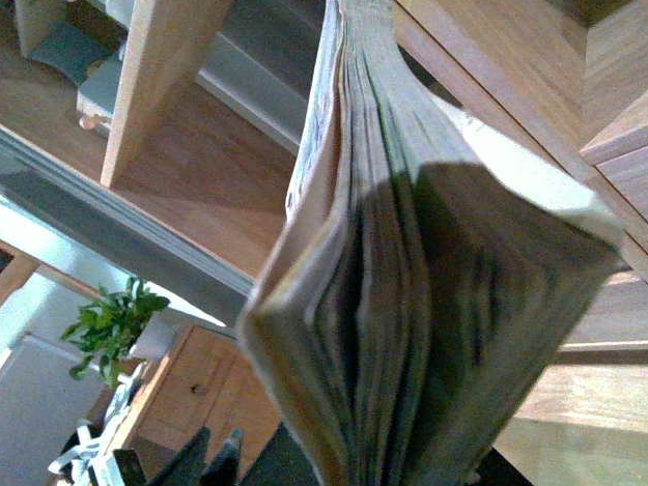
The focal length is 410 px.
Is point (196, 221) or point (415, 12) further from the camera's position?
point (196, 221)

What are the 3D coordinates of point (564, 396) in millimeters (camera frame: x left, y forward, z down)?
(-551, 935, 352)

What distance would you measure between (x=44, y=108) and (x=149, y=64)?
1.223ft

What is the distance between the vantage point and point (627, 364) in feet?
2.822

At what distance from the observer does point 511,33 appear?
1.027ft

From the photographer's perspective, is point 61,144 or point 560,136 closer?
point 560,136

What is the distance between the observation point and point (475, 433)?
0.063 metres

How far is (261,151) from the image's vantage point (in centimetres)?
92.1

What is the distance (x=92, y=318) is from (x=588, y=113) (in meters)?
1.653

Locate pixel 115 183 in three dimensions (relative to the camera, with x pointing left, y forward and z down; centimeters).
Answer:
(37.7, 74.2, -10.7)

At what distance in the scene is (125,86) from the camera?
472mm

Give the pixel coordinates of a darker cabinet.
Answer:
(199, 393)

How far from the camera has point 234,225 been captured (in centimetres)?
84.2

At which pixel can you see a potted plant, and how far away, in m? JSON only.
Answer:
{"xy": [110, 321], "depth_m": 1.511}

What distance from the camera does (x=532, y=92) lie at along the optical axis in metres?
0.305

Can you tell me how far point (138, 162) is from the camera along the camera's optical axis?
77.2 cm

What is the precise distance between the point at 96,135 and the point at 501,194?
82.2 centimetres

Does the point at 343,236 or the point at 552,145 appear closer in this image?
the point at 343,236

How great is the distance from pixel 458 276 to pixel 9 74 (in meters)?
0.892
